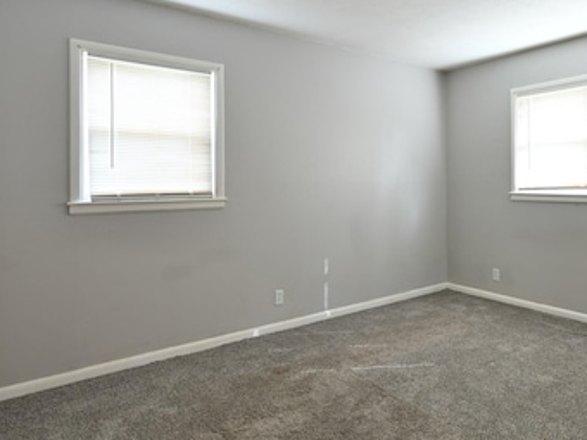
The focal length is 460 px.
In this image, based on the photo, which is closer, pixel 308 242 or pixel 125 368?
pixel 125 368

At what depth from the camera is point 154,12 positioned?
3.49 meters

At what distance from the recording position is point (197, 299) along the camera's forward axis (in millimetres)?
3766

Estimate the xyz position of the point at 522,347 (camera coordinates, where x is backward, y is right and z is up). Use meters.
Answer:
(-3.29, 1.75, -0.98)

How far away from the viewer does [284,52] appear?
3994mm

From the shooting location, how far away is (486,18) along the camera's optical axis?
3.26 m

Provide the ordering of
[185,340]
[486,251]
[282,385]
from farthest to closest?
[486,251], [185,340], [282,385]

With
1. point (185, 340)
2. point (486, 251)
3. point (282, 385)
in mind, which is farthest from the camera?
point (486, 251)

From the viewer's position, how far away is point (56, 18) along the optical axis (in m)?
3.20

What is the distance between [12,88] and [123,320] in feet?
5.29

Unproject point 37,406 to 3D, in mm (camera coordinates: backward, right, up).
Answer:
(-3072, -1377, -1027)

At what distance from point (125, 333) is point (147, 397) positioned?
0.62 m

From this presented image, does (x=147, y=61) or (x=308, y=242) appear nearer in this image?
(x=147, y=61)

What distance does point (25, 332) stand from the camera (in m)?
3.25

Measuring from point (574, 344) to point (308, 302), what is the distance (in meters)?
2.25

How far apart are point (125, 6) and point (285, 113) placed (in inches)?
54.6

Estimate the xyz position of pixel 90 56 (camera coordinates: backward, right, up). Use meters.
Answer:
(-3.34, -1.30, 1.12)

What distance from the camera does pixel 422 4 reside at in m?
3.11

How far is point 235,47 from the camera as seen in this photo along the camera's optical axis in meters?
3.79

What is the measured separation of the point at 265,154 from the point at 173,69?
3.09ft

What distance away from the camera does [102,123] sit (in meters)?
3.42

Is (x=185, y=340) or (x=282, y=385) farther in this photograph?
(x=185, y=340)

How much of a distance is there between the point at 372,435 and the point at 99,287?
81.0 inches
